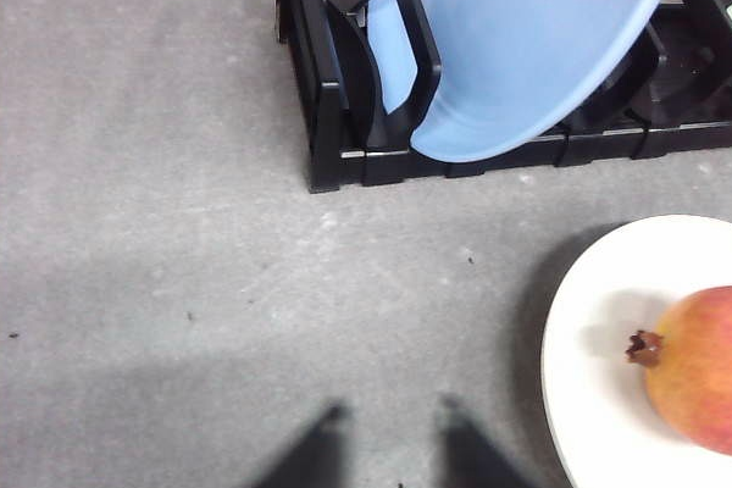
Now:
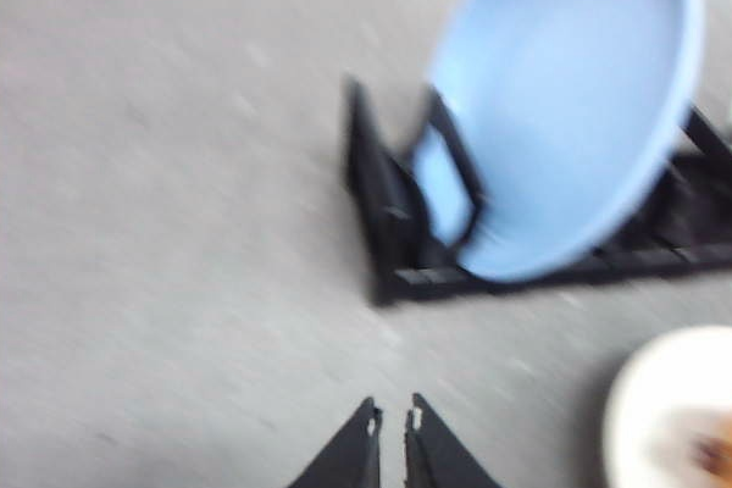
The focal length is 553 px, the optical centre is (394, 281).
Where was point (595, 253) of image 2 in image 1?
[560, 130]
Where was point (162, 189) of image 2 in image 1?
[62, 41]
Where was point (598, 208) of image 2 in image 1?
[560, 84]
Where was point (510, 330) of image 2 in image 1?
[460, 215]
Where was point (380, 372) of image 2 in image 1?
[317, 262]
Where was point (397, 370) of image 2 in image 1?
[335, 260]
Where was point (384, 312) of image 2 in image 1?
[324, 196]
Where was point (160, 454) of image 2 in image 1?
[75, 351]
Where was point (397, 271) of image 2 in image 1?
[335, 150]
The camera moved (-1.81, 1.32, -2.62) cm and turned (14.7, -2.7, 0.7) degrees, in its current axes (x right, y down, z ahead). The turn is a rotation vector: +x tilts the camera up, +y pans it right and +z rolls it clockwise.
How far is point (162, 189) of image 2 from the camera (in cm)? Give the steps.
Match in image 1: (62, 41)
Lens distortion: small
With the camera's turn undone = (62, 41) rotated by (-14.7, 2.7, -0.7) degrees = (116, 203)
Disparity in x = 116 - 162 = -46 px
Pixels from centre = 116 - 394 = -278 px
Depth = (focal length * move right - pixels from centre * move ahead) / disparity = (553 * (-1.81) - (-278) * (-2.62)) / (-46) = (-1000.93 - 728.36) / (-46) = -1729.29 / (-46) = 37.6 cm
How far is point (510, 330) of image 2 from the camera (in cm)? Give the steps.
Match in image 1: (460, 215)
Lens distortion: small
With the camera's turn undone = (460, 215) rotated by (-14.7, 2.7, -0.7) degrees = (487, 357)
Disparity in y = 357 - 330 = 27 px
Pixels from centre = 357 - 281 = 76 px
Depth = (focal length * move down - pixels from centre * move ahead) / disparity = (553 * 1.32 - 76 * (-2.62)) / 27 = (729.96 - (-199.12)) / 27 = 929.08 / 27 = 34.4 cm
